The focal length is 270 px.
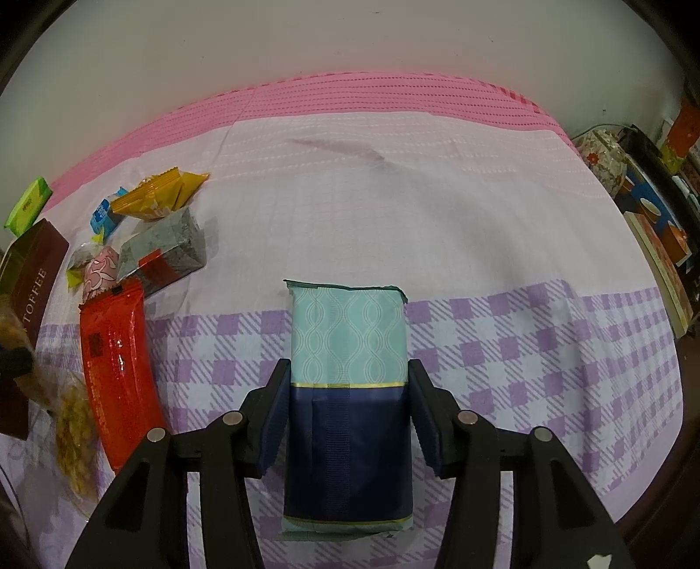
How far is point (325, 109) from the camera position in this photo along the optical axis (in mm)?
255

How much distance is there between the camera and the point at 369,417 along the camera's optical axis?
9.7cm

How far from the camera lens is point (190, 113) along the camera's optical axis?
0.28 meters

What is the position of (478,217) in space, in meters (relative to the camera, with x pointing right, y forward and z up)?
(0.088, 0.163, 0.055)

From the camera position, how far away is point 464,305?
0.14 meters

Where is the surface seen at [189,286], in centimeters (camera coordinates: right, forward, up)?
(-9.8, 14.6, 0.7)

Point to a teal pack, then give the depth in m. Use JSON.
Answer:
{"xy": [348, 350], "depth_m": 0.109}

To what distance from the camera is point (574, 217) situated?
0.18 meters

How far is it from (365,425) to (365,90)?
0.38 m

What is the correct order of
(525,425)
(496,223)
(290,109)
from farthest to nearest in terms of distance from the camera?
(290,109)
(496,223)
(525,425)

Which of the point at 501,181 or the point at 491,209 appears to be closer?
the point at 491,209

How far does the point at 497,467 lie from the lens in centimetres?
5.3

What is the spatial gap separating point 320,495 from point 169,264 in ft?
0.48

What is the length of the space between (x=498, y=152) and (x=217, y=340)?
0.973 feet

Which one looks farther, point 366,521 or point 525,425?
point 525,425

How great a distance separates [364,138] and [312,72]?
23.4cm

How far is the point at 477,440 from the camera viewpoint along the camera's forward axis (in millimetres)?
64

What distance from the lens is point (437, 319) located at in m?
0.13
